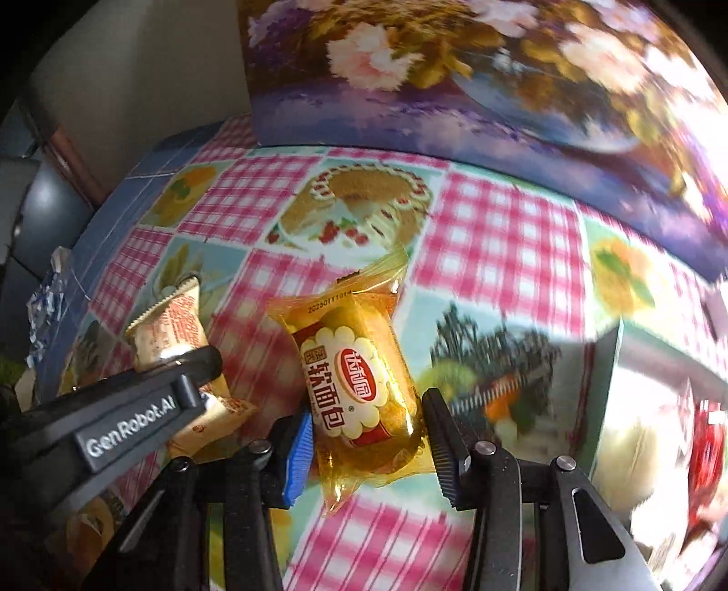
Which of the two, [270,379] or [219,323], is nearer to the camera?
[270,379]

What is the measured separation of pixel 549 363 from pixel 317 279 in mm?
154

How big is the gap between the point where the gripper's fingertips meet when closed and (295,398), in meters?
0.05

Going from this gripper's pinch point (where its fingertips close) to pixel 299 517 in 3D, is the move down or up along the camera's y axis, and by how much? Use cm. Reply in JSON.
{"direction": "down", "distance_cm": 7.1}

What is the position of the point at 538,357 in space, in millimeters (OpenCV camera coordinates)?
(99, 22, 140)

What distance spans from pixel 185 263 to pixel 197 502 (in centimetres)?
21.8

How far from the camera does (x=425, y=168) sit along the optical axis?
214mm

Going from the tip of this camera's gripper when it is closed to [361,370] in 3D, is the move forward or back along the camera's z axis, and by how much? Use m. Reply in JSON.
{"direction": "back", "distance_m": 0.031}

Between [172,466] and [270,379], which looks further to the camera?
[270,379]

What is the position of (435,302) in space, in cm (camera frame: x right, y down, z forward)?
(3.9, -1.0, 16.2)

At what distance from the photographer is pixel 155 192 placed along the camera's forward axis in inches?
11.45

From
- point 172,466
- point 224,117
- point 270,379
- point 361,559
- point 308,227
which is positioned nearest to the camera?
point 172,466

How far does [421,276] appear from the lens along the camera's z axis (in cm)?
17.0

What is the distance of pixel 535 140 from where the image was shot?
164 millimetres

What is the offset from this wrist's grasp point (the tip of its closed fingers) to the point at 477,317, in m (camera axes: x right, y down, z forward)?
(0.063, -0.038, 0.026)

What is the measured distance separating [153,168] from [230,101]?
190 millimetres

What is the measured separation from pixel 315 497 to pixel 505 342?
0.14 meters

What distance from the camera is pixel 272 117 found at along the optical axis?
237 mm

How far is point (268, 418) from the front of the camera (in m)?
0.15

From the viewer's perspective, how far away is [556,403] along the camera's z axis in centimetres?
12.7

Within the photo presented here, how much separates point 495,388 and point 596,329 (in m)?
0.09

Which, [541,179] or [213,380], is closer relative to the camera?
[213,380]

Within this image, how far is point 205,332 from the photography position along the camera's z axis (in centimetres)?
17.6

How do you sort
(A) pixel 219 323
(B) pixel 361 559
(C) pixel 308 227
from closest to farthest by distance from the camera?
(B) pixel 361 559 → (A) pixel 219 323 → (C) pixel 308 227

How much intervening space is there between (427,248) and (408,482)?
0.14 metres

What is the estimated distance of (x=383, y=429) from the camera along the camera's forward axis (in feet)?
0.31

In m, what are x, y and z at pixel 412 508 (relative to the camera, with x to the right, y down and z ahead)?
(0.022, 0.096, 0.118)
